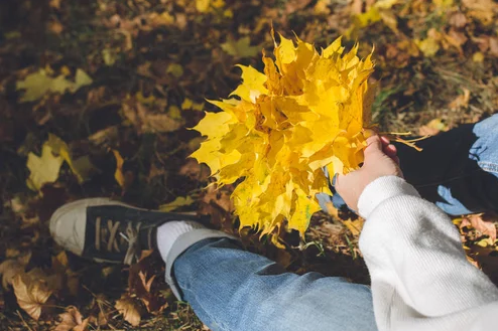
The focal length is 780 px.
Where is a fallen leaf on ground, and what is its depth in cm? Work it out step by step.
Pixel: (50, 85)
Edges: (17, 89), (91, 79)
Span in pixels = sqrt((91 - 17)**2 + (89 - 79)**2) = 75 px
Real span ~ 15.6 cm
Distance from the camera = focal length * real span / span in pixels = 780 * 15.6 / 75 = 162.2 cm
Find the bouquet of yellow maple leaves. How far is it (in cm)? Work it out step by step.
Pixel: (288, 132)
Edges: (236, 214), (355, 45)
Span in pixels = sqrt((355 - 236)**2 + (214 - 45)**2) = 207 px
Real span ~ 25.9 cm
Distance from the camera = focal length * real span / span in pixels = 780 * 25.9 / 207 = 97.6 cm
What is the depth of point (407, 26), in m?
1.745
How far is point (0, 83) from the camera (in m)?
1.719
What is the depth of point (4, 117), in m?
1.600
